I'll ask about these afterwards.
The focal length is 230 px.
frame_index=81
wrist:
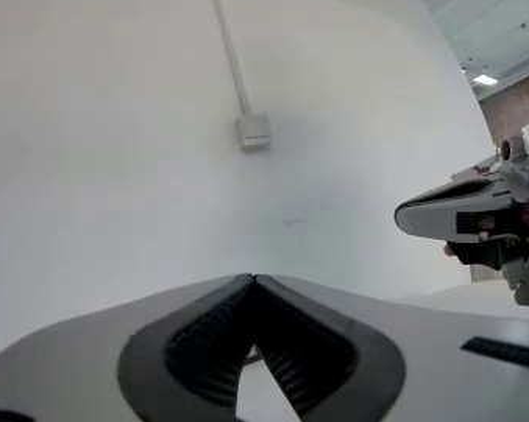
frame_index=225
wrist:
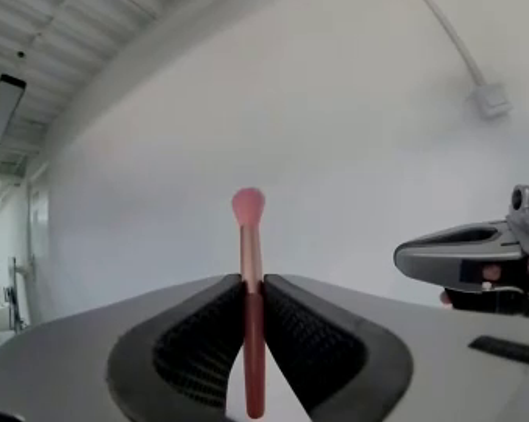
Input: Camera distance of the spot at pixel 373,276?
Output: The spot at pixel 373,276 appears at a camera distance of 0.640 m.
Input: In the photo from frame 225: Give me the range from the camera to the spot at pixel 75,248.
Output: Along the camera's viewing axis, the spot at pixel 75,248 is 1.462 m out.
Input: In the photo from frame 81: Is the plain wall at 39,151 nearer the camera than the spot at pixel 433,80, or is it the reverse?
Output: Comparing the plain wall at 39,151 and the spot at pixel 433,80, the smaller distance from the camera belongs to the plain wall at 39,151.
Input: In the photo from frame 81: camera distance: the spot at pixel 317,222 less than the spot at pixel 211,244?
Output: no
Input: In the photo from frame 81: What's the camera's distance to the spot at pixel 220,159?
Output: The depth of the spot at pixel 220,159 is 0.579 m.
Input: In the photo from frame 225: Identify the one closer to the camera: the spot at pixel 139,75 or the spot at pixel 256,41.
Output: Between the spot at pixel 139,75 and the spot at pixel 256,41, the one more in the foreground is the spot at pixel 256,41.
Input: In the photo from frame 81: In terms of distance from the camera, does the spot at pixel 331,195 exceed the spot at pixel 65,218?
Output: yes
